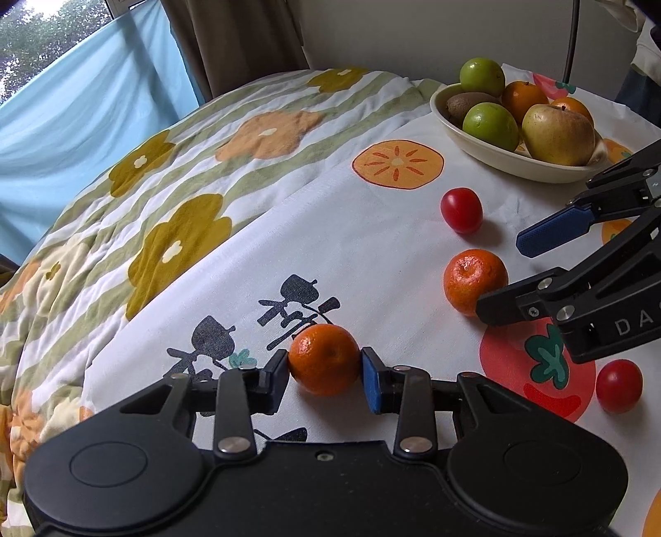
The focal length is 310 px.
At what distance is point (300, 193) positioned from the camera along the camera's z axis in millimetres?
264

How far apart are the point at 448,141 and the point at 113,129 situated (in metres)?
1.38

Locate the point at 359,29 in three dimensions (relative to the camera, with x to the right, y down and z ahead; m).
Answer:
(0.134, -1.001, 0.883)

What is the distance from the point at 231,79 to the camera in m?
1.10

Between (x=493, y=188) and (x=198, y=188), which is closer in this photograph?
(x=493, y=188)

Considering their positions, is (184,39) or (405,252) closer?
(405,252)

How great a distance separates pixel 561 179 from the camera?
0.19 meters

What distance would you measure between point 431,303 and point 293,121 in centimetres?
73.4

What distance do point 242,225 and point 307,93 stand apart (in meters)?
0.63

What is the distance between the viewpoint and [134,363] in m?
0.19

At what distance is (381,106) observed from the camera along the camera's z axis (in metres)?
0.70

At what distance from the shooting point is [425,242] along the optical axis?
206mm

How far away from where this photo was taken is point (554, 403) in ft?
0.42

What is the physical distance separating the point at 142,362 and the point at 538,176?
346mm

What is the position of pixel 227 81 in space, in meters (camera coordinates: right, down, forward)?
(-0.436, -0.911, 1.097)

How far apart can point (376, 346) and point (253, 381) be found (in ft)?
0.28

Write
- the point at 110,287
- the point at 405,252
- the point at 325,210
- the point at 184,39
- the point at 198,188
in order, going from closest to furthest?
1. the point at 405,252
2. the point at 325,210
3. the point at 110,287
4. the point at 198,188
5. the point at 184,39

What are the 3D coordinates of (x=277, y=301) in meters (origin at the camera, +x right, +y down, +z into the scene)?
(-0.031, 0.010, 0.202)

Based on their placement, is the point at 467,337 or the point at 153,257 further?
the point at 153,257

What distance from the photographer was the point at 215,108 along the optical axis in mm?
897

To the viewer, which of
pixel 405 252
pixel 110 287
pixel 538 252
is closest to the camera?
pixel 538 252

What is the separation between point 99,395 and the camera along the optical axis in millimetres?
182

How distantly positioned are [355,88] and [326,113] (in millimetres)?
164
